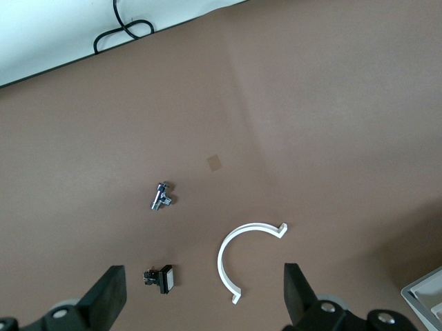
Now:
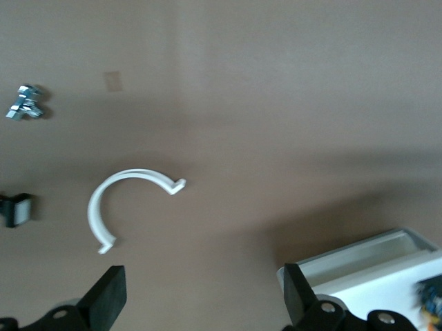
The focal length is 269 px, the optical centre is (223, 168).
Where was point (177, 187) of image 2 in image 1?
[282, 231]
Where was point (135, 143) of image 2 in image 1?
[239, 203]
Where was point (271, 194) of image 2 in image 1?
[366, 217]
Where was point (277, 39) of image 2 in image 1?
[327, 92]
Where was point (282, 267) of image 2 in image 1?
[405, 287]
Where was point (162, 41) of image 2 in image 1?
[242, 124]
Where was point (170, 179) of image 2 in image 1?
[274, 226]
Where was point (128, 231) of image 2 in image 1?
[250, 279]
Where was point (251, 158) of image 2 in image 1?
[337, 190]
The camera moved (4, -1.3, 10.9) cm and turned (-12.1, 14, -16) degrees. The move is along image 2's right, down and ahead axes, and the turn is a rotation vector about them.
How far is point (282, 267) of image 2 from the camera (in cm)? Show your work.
Match in image 1: (405, 287)
Lens distortion: small
With the camera's turn undone = (405, 287) rotated by (12.1, -14, 16) degrees = (288, 245)
Disparity in y = 245 - 267 = -22 px
Pixels from centre = 245 - 168 = 77 px
Depth = (focal length * move down - pixels from centre * move ahead) / disparity = (269 * (-1.3) - 77 * 10.9) / (-22) = (-349.7 - 839.3) / (-22) = -1189 / (-22) = 54.0 cm
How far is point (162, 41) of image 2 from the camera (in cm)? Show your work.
Match in image 1: (242, 124)
Lens distortion: small
With the camera's turn undone = (242, 124) rotated by (12.1, -14, 16) degrees = (196, 61)
Disparity in x = 196 - 162 = 34 px
Pixels from centre = 196 - 223 = -27 px
Depth = (focal length * move right - pixels from centre * move ahead) / disparity = (269 * 4 - (-27) * 10.9) / 34 = (1076 - (-294.3)) / 34 = 1370.3 / 34 = 40.3 cm
